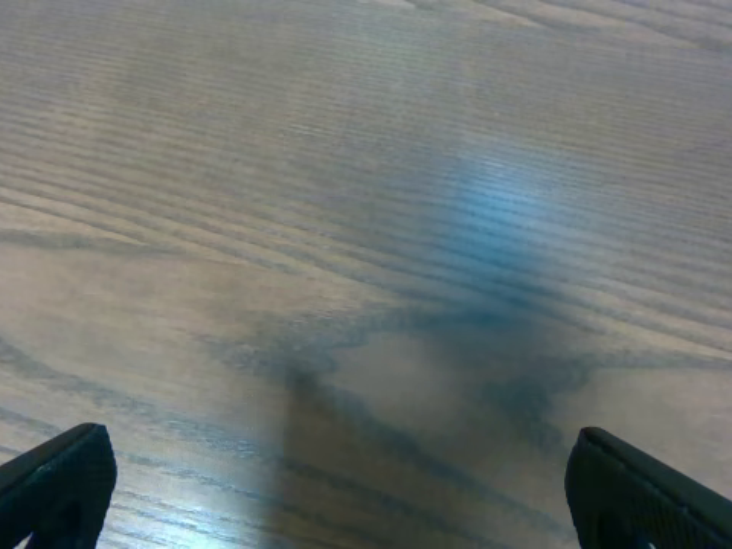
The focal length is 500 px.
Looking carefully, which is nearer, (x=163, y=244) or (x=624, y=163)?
(x=163, y=244)

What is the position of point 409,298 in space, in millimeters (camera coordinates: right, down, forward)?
(18, 10, 214)

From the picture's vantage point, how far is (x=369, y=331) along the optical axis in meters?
0.208

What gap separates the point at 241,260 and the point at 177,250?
0.030m

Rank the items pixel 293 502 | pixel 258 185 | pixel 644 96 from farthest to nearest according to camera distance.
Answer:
1. pixel 644 96
2. pixel 258 185
3. pixel 293 502

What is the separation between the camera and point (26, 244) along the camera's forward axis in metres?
0.217

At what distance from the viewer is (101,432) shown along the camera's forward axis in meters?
0.090

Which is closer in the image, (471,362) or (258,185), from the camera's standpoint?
(471,362)

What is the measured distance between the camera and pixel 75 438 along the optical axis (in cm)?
8.1

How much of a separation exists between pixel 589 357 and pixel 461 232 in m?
0.075

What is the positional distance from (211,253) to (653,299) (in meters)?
0.194

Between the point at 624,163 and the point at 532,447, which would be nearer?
the point at 532,447

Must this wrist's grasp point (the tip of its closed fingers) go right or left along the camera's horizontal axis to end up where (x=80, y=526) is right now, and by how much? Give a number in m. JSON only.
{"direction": "left", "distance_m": 0.043}

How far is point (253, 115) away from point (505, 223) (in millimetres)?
136

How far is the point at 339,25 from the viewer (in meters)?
0.279

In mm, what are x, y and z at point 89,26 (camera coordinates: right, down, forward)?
(-159, -142, 273)

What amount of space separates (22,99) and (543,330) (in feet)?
0.932

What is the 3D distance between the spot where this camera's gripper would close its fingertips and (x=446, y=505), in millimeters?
107

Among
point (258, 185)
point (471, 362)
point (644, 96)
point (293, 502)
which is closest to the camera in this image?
point (293, 502)

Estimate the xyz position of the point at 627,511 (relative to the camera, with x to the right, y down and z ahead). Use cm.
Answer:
(4.1, 3.7, 7.9)

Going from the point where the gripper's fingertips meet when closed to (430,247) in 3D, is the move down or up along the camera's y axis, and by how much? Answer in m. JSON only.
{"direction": "up", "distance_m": 0.046}

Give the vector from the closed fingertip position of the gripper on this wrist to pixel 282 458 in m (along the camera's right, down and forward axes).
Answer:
(-0.025, 0.036, 0.091)

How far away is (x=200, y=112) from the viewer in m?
0.251

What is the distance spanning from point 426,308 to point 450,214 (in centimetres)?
4.8

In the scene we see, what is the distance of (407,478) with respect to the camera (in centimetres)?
18.5

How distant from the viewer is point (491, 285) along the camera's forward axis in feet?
0.715

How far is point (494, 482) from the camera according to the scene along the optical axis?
18.6 cm
